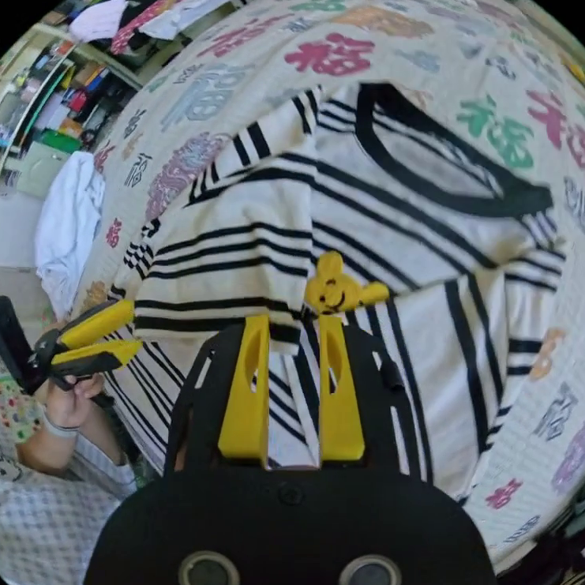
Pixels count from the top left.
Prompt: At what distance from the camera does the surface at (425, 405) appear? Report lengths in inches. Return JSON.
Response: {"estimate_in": 5.9}

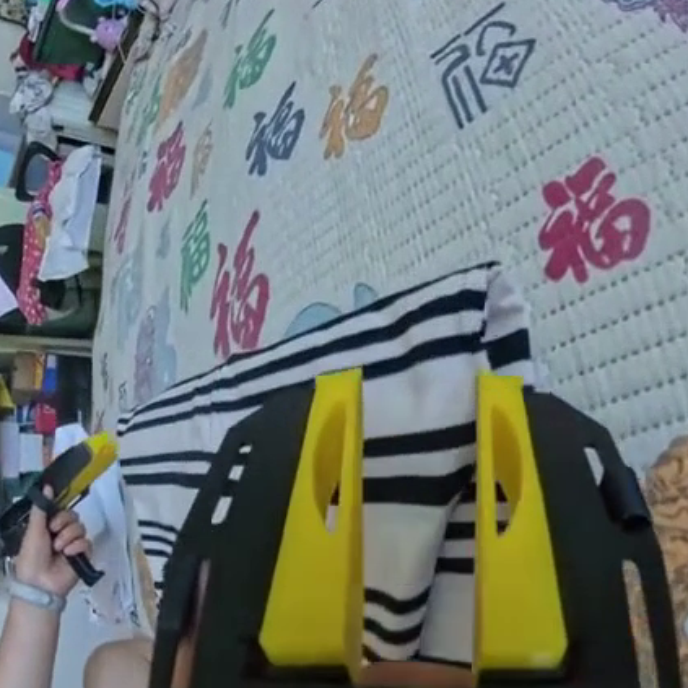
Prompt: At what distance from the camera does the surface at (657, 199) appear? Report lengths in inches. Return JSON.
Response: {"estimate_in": 5.4}

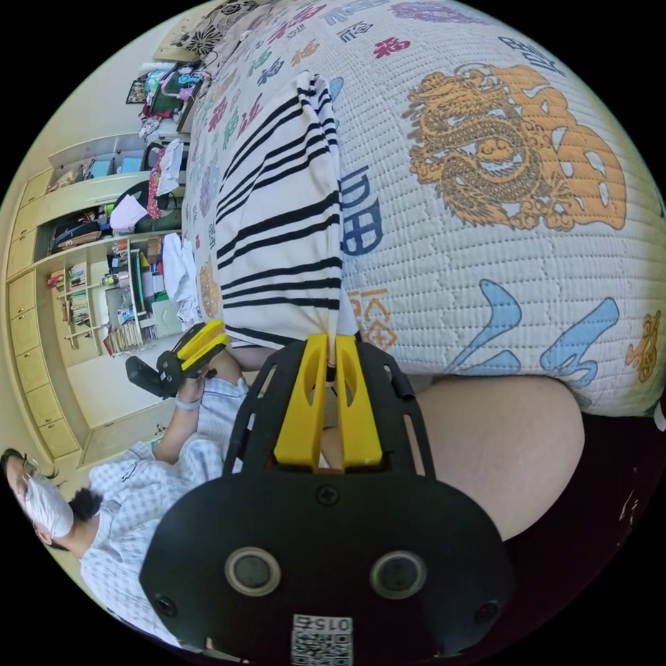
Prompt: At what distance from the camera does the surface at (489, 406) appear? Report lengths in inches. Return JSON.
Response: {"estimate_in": 4.3}

